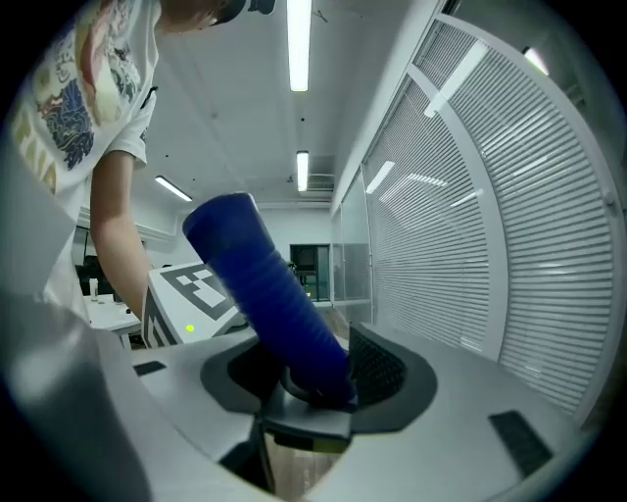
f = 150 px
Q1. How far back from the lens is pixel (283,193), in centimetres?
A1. That's 404.1 cm.

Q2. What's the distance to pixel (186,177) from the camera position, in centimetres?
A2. Maybe 286.2 cm.

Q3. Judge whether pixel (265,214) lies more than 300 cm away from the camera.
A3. Yes.

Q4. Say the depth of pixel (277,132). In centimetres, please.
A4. Depth: 233.4 cm.

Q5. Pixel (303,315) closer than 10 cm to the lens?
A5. Yes.

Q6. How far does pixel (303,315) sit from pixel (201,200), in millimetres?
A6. Close to 5442 mm.

